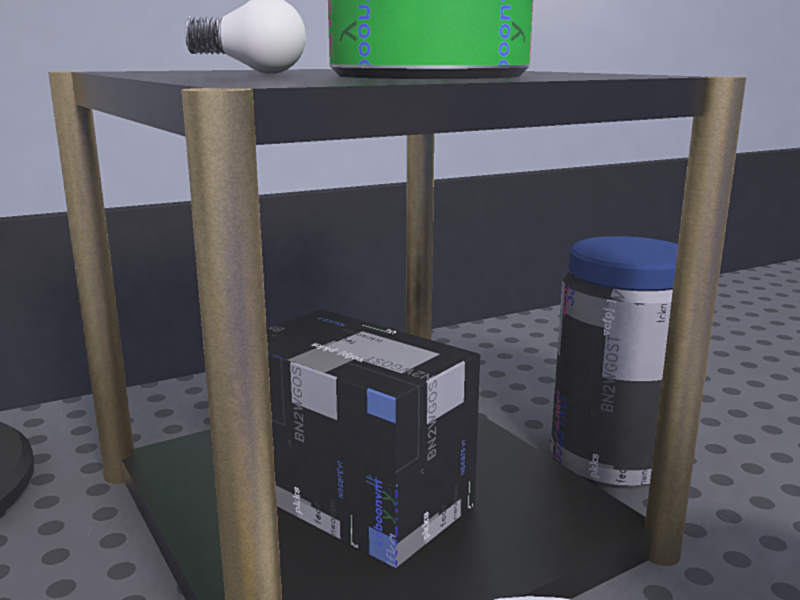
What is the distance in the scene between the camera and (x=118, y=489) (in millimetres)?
450

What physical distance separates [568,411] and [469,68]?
239 mm

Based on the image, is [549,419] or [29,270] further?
[29,270]

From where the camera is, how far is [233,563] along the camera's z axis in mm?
245

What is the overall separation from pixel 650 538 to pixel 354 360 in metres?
0.176

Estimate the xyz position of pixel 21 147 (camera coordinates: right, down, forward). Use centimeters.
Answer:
(-168.4, -67.9, 336.4)

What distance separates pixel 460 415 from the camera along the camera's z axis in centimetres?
37.6

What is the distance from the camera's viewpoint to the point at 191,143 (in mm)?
205

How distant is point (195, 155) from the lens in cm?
20.5

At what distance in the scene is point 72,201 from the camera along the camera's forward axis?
15.87 inches

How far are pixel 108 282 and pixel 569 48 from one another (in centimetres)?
287.8

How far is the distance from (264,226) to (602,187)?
45.6 cm

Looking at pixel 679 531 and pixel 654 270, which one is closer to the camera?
pixel 679 531

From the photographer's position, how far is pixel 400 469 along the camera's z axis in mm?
343

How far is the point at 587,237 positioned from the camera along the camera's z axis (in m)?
0.991

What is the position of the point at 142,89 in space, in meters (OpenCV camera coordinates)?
(-0.093, -0.076, 0.273)

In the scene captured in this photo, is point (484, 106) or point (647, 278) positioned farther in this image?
point (647, 278)

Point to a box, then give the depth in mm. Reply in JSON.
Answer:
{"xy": [372, 431], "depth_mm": 344}
